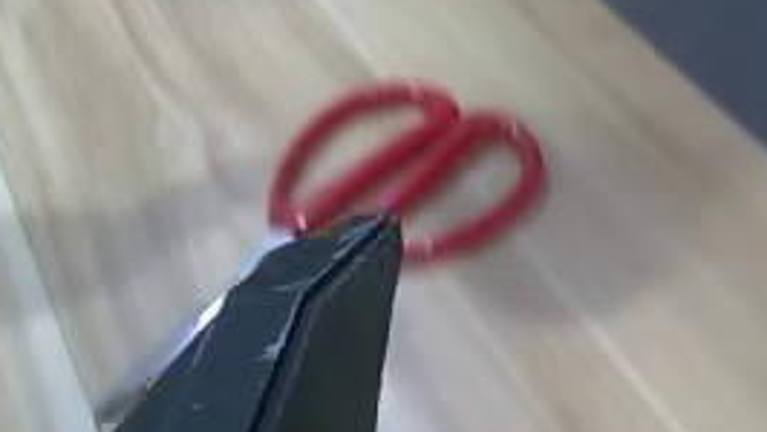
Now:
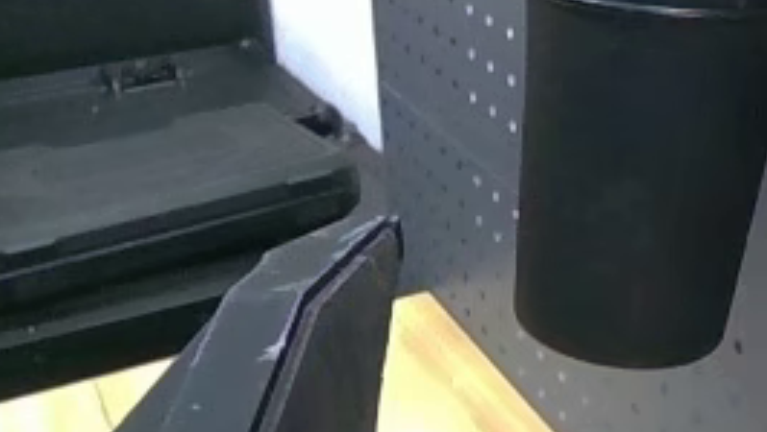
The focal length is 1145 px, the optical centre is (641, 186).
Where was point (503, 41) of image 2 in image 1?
out of view
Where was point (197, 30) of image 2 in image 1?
out of view
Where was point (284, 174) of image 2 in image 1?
out of view
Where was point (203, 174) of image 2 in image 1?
out of view
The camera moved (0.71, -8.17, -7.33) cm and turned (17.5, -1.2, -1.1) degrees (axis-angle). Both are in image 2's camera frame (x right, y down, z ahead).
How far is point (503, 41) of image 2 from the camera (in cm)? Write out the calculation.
In image 1: out of view, so can't triangulate
Depth ≈ 56.6 cm
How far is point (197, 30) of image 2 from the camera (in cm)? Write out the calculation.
In image 1: out of view, so can't triangulate
Depth ≈ 148.8 cm
